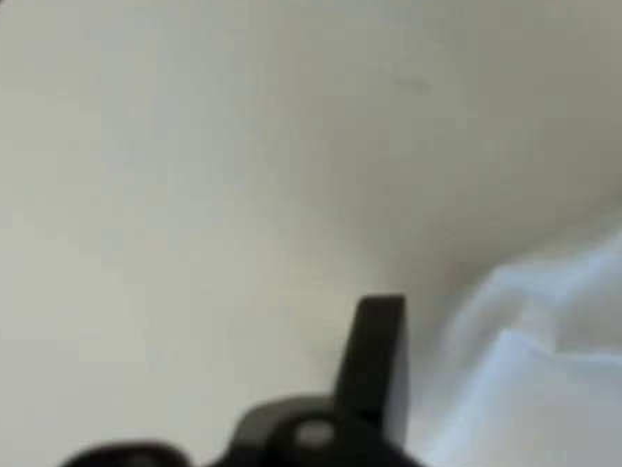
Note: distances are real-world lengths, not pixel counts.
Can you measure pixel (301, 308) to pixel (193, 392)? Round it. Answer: 1 inch
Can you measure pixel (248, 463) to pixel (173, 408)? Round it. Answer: 3 inches
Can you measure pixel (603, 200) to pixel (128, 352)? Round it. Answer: 4 inches
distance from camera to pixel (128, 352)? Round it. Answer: 8 inches
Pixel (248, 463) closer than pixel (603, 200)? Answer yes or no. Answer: Yes
